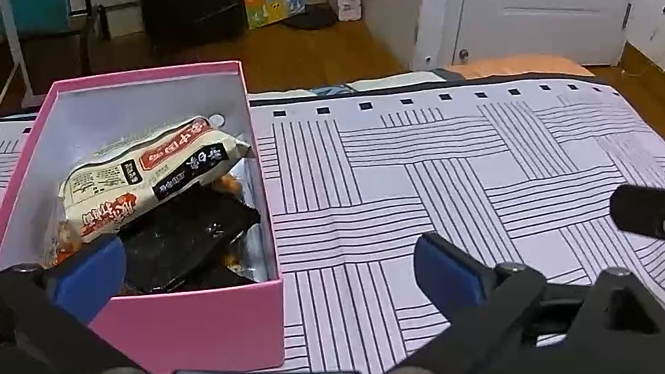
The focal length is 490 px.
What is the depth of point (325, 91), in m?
0.678
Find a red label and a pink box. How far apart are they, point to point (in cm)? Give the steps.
Red label: at (158, 154), depth: about 38.8 cm
Pink box: at (227, 327), depth: about 28.6 cm
Gap in the image plane: about 12.0 cm
Depth gap = 38.8 - 28.6 = 10.2 cm
Distance = sqrt(gap in the image plane^2 + depth gap^2) = sqrt(12.0^2 + 10.2^2) = 15.7 cm
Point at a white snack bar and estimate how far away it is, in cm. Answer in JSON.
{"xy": [107, 191], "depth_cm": 35.8}
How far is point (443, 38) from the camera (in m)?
1.474
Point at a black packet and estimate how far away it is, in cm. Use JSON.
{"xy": [184, 236], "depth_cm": 34.9}
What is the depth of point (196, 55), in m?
1.680
